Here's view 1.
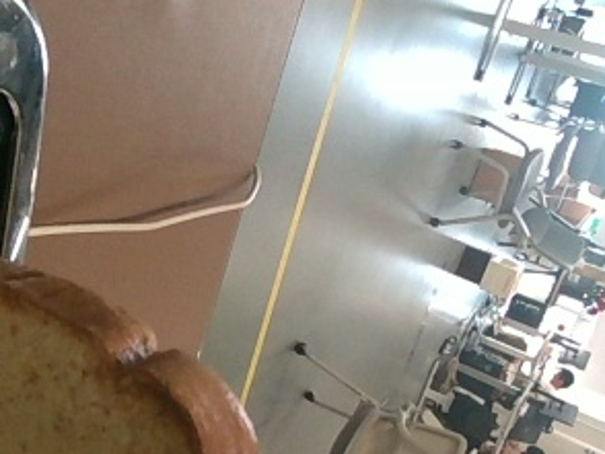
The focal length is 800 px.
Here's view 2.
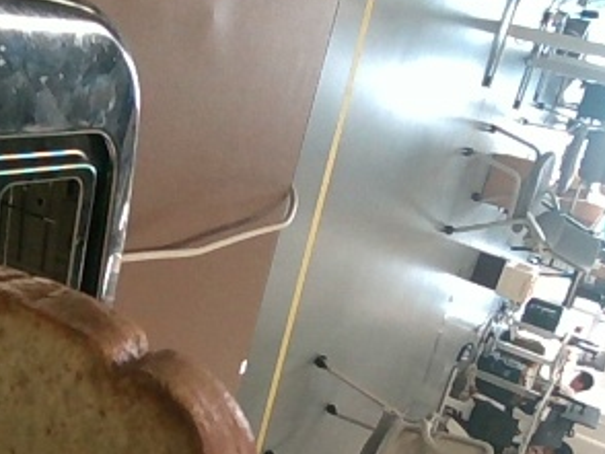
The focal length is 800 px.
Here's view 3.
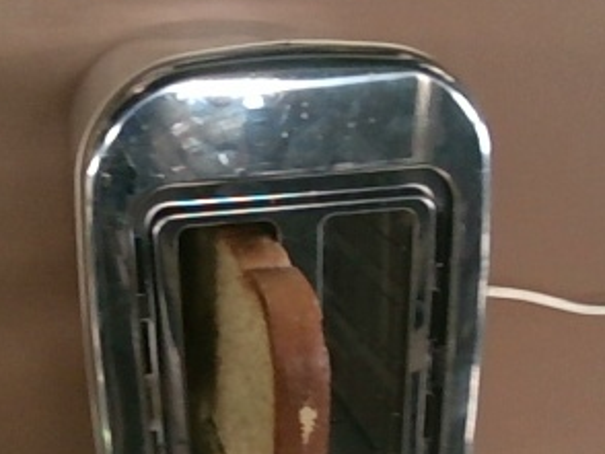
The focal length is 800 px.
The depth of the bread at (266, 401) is 0.25m.
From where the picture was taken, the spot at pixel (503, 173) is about 0.51m away.
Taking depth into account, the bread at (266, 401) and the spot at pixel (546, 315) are 0.35m apart.
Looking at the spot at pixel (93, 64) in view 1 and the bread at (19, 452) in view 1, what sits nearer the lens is the bread at (19, 452) in view 1.
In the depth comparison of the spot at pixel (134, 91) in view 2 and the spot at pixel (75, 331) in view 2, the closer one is the spot at pixel (75, 331) in view 2.
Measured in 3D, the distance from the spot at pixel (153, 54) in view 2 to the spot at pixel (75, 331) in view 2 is 0.45m.
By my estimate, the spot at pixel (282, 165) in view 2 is 0.83m from the camera.
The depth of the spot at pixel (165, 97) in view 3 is 0.26m.
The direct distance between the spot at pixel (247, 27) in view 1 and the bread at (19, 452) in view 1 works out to 0.62m.
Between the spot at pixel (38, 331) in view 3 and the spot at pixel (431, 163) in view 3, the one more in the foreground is the spot at pixel (431, 163) in view 3.
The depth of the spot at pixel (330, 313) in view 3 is 0.35m.
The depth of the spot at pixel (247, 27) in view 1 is 0.75m.
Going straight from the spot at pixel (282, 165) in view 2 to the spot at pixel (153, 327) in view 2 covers 0.23m.
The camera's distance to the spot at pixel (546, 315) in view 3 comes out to 0.55m.
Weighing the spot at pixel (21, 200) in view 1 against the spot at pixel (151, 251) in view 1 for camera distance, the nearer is the spot at pixel (21, 200) in view 1.
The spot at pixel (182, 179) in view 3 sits 0.27m from the camera.
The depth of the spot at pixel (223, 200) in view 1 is 0.82m.
